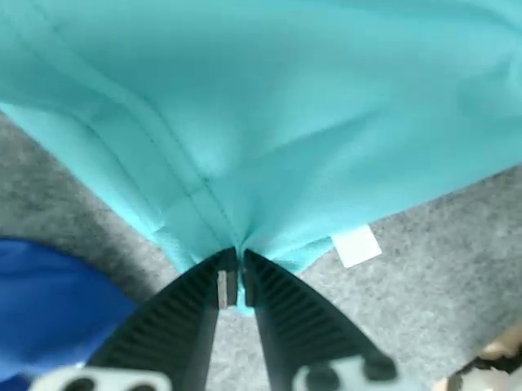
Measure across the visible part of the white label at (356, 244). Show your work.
Physical size: about 1.8 cm
Opposite edges: (337, 253), (375, 237)
Size in pixels = sqrt((375 - 337)^2 + (253 - 237)^2) = 41 px
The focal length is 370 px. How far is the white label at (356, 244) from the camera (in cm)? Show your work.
Depth = focal length * physical size / size in pixels = 370 * 1.8 / 41 = 16.2 cm
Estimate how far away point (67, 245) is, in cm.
13.2
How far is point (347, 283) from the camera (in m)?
0.170
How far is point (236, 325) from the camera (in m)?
0.169
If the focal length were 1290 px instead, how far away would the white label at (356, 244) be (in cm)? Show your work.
Depth = focal length * physical size / size in pixels = 1290 * 1.8 / 41 = 56.6 cm
